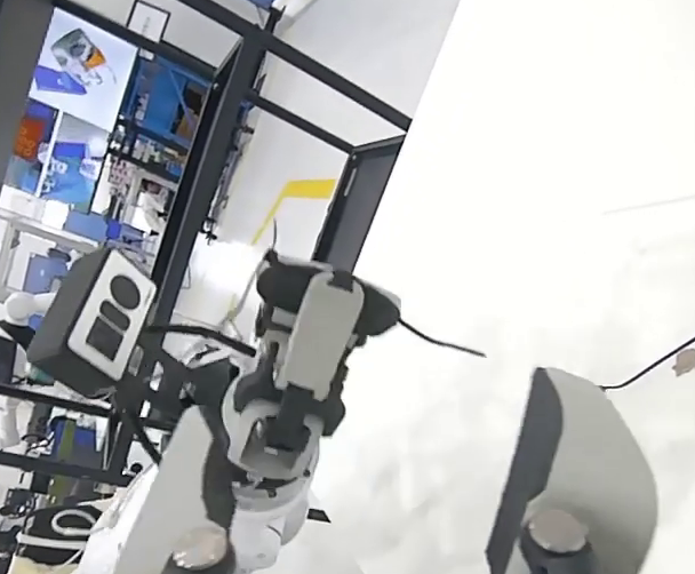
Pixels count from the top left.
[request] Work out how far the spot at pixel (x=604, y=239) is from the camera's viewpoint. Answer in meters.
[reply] I'd estimate 0.328 meters.
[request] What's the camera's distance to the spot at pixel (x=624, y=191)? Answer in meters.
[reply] 0.329 meters from the camera.
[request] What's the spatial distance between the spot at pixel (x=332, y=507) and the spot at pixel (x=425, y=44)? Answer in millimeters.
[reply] Approximately 2073 millimeters.
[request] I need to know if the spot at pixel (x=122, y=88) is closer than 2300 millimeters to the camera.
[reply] nope
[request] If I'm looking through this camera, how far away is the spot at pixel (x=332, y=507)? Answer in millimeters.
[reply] Roughly 498 millimeters from the viewpoint.
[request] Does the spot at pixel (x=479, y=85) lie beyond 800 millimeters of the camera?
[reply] nope
